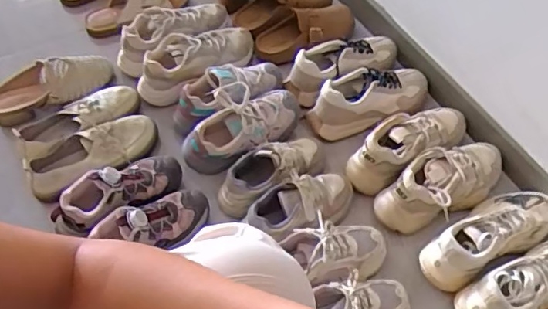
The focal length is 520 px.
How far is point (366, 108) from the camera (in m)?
0.966
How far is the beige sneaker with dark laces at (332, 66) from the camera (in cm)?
105.8
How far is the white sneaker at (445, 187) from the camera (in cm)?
90.9
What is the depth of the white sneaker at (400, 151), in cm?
95.0
